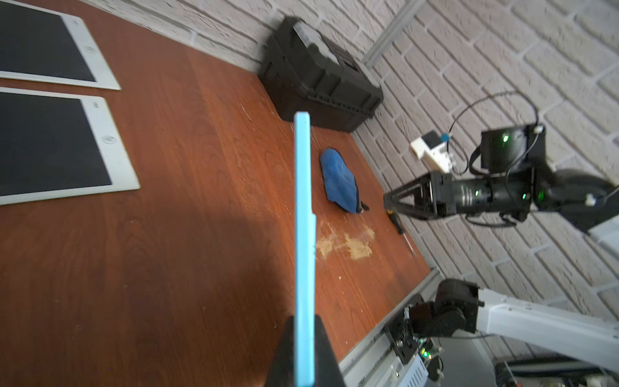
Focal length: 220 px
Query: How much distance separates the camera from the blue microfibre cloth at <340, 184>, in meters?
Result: about 0.529 meters
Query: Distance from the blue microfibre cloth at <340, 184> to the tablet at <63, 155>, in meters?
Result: about 0.462 meters
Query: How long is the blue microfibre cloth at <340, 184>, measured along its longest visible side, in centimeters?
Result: about 17.5 centimeters
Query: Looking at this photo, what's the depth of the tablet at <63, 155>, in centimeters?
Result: about 25.7 centimeters
